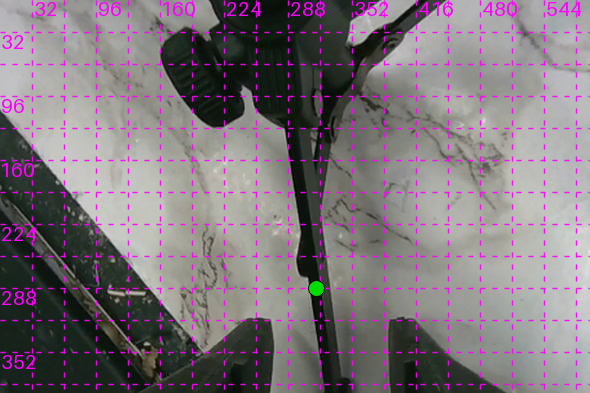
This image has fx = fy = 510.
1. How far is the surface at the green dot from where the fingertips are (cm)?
around 2.0 cm
